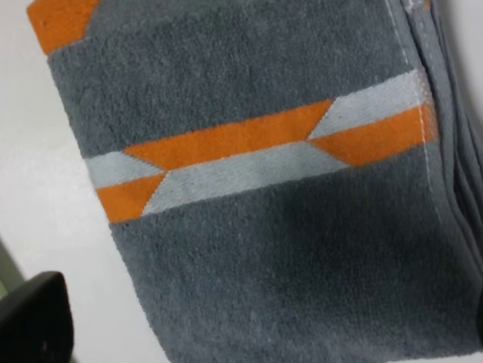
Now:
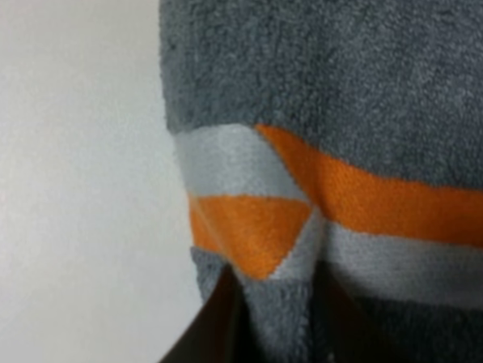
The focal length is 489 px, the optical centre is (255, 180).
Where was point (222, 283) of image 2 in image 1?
on the gripper
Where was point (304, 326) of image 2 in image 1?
on the gripper
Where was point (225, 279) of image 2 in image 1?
on the gripper
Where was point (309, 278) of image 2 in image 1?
on the gripper
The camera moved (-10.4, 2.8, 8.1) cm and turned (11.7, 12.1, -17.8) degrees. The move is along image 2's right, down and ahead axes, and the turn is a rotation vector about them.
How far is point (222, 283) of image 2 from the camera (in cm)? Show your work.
In image 1: it moves with the camera, so can't triangulate
Depth ≈ 10.8 cm
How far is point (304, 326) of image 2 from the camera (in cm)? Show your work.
In image 1: it moves with the camera, so can't triangulate
Depth ≈ 9.6 cm
